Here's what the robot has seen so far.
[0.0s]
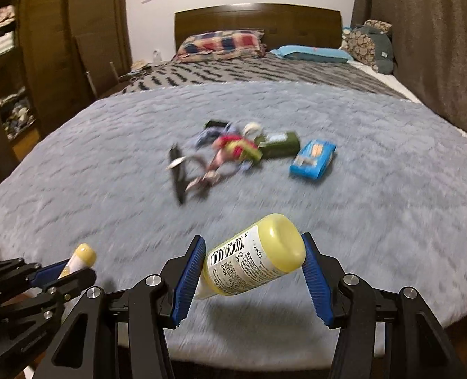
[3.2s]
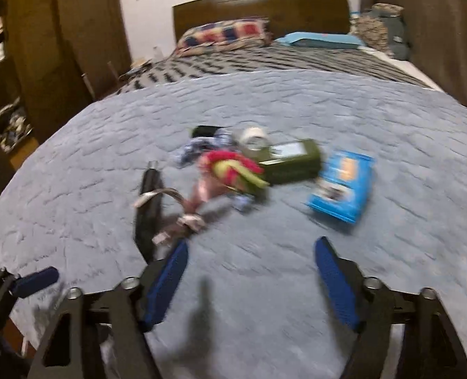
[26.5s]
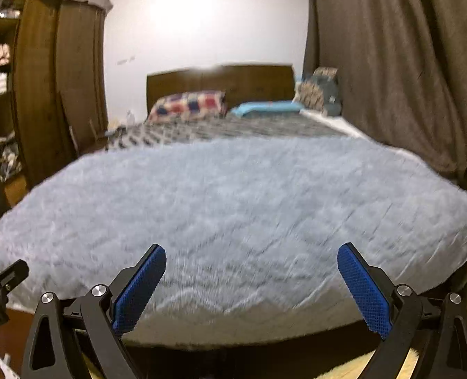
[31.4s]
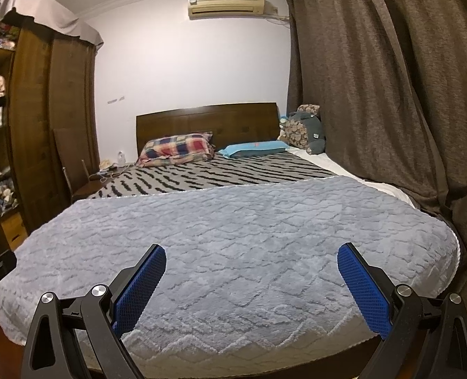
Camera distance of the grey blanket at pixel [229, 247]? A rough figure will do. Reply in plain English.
It's 49 cm away.
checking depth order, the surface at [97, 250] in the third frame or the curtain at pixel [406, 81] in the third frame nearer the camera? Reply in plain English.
It's the surface at [97, 250] in the third frame.
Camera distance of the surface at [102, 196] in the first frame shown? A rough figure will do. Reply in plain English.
It's 27 cm away.
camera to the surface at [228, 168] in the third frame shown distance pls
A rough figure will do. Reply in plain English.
The camera is 59 cm from the surface at [228, 168] in the third frame shown.
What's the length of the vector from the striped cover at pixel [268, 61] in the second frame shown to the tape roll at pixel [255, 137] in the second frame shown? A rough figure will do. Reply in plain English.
Around 70 cm.
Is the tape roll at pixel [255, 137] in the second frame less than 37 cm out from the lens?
yes
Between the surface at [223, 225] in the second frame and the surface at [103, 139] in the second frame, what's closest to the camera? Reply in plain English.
The surface at [223, 225] in the second frame sits closer.
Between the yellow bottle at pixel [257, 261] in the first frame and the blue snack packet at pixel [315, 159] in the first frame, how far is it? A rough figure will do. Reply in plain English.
My estimate is 20 cm.
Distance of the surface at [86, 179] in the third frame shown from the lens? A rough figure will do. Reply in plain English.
Depth: 61 cm.
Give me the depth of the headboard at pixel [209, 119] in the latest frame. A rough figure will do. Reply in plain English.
Close to 202 cm.
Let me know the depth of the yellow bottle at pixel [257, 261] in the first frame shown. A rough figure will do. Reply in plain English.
Looks like 9 cm.
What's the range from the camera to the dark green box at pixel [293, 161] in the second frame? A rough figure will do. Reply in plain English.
19 cm.
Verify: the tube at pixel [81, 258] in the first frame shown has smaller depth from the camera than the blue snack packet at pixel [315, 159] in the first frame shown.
yes
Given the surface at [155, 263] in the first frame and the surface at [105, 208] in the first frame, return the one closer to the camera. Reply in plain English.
The surface at [155, 263] in the first frame is closer.
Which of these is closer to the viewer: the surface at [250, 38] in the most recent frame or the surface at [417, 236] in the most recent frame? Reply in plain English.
The closer one is the surface at [417, 236] in the most recent frame.
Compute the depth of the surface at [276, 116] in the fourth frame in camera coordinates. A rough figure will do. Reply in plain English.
207 cm.
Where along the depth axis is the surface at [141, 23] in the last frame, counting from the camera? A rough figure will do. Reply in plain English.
That's 166 cm.
